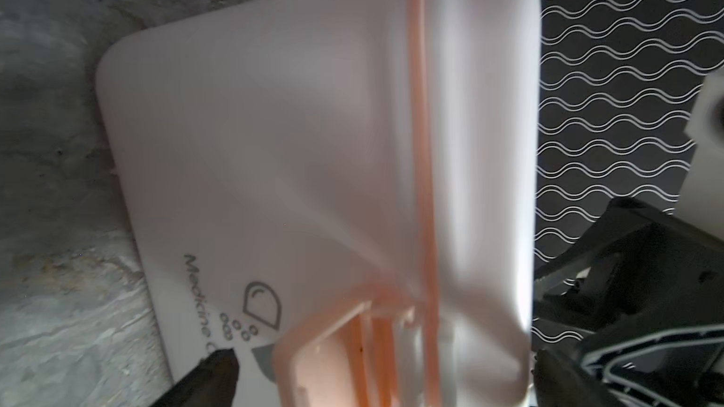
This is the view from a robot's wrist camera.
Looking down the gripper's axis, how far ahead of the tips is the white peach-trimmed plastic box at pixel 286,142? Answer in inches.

0.9 inches

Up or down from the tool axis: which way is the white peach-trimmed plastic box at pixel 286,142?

up

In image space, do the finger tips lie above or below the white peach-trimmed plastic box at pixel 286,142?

below

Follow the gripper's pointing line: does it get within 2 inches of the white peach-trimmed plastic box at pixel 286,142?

no

